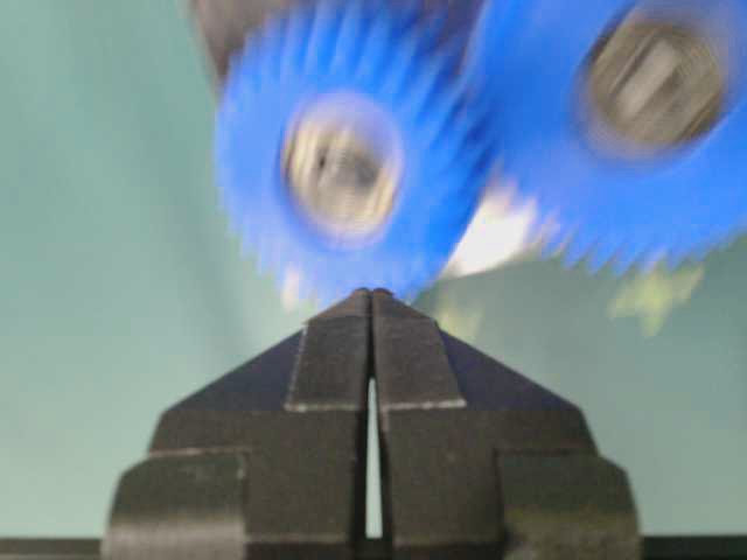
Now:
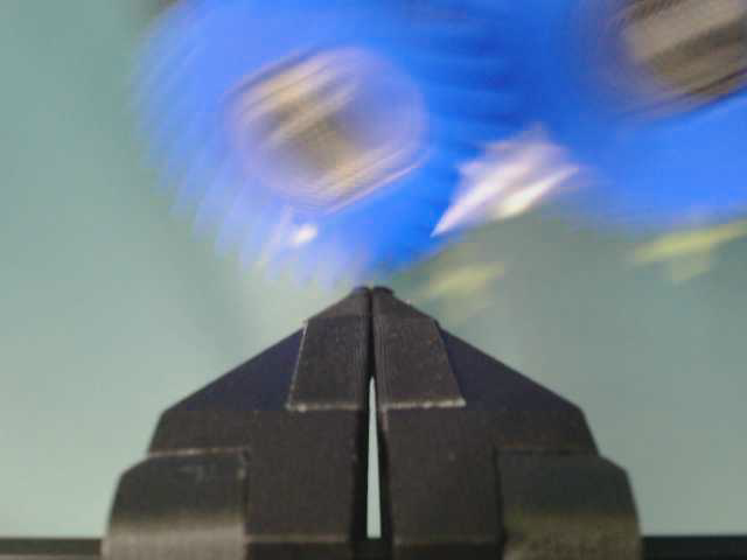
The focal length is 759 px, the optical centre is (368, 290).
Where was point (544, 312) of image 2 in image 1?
hidden
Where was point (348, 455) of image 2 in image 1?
on the gripper
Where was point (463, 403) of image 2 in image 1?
on the gripper
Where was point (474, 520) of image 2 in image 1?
on the gripper
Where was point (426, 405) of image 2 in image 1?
on the gripper
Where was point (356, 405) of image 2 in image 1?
on the gripper
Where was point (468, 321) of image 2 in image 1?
hidden
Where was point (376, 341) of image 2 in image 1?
on the gripper
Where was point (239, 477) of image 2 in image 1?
on the gripper
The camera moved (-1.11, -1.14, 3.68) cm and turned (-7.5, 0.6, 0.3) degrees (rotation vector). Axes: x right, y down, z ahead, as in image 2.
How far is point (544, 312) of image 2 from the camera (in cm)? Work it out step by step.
Match in image 1: hidden, so can't triangulate
Depth by eye ≈ 24.9 cm
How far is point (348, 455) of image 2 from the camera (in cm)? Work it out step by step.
Match in image 1: it moves with the camera, so can't triangulate
Depth by eye ≈ 8.6 cm
